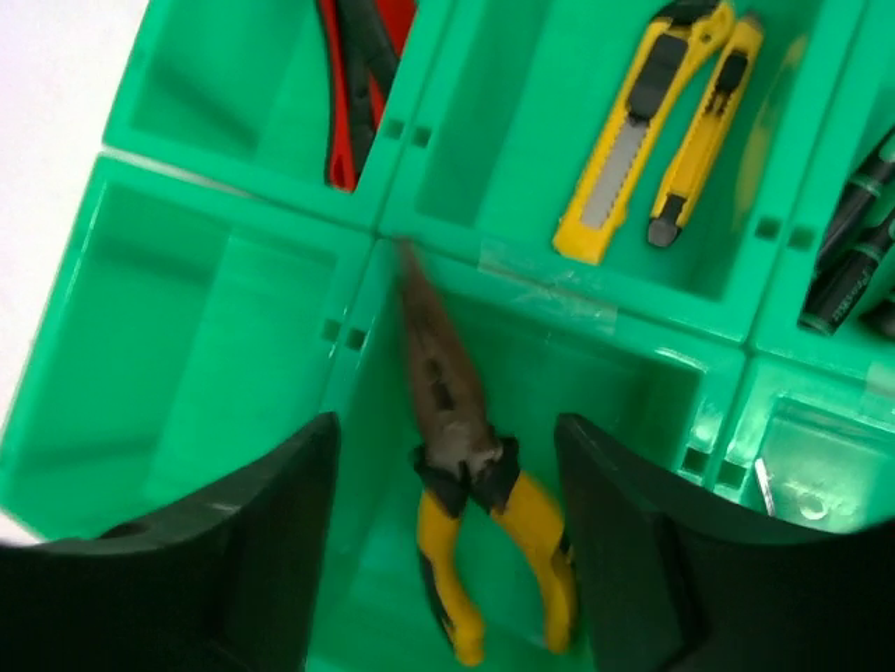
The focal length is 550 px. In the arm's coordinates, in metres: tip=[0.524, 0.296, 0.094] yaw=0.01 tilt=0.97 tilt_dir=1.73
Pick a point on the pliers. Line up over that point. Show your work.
Pliers: at (462, 461)
Where the gripper would land: (474, 421)
Gap right in the image ≈ -0.005 m
Gap up in the image ≈ -0.014 m
Image right, in the arm's axes = (cos(yaw), sin(yaw)) = (cos(0.01), sin(0.01)) = (1.000, 0.010)
Image up, in the arm's axes = (-sin(yaw), cos(yaw)) = (-0.010, 1.000)
Move = gap right · image right + gap up · image up = -0.005 · (1.000, 0.010) + (-0.014) · (-0.010, 1.000) = (-0.005, -0.014) m
Target = tip + move = (0.524, 0.296) + (-0.005, -0.014) = (0.519, 0.282) m
Length of the move = √((-0.005)² + (-0.014)²) = 0.015 m
Lined up before moving (within 0.02 m)? 0.015 < 0.02, so yes
